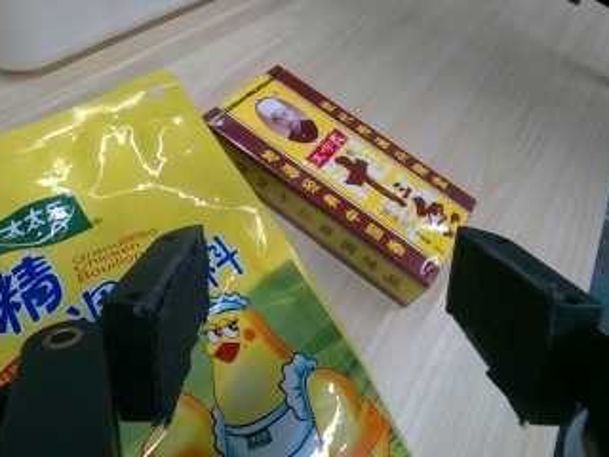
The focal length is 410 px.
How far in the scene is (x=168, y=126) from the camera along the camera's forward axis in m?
0.173

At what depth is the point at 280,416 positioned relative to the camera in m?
0.122

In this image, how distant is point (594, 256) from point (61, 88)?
29.8 cm

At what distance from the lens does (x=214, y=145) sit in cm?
17.5

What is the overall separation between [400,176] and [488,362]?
0.377 ft

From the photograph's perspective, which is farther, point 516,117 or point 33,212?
point 516,117

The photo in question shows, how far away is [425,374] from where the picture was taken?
16.9 cm

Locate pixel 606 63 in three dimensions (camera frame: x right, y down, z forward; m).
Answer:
(0.270, -0.148, 0.375)

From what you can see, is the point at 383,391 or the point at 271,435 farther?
the point at 383,391

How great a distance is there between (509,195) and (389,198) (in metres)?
0.105

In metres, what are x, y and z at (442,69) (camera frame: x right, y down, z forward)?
(0.098, -0.114, 0.296)

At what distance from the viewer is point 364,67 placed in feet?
0.891

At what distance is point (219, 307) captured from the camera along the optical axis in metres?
0.136

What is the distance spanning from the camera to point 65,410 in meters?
0.048

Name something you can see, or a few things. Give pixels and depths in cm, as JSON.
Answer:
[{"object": "yellow bouillon pouch", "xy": [80, 277], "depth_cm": 13.0}]

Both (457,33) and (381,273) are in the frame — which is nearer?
(381,273)

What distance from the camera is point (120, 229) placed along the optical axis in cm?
14.7

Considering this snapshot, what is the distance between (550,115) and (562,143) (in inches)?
1.14
